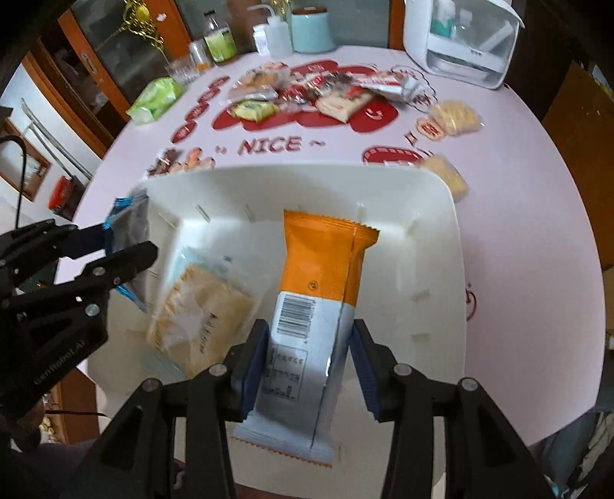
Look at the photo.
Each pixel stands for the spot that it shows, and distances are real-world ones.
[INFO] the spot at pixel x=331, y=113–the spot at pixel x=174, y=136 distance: 0.30 m
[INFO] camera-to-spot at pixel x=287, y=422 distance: 0.09 m
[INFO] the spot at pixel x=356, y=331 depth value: 0.10 m
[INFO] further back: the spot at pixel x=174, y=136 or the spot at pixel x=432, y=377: the spot at pixel x=174, y=136
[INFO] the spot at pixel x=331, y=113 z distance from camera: 0.30 m
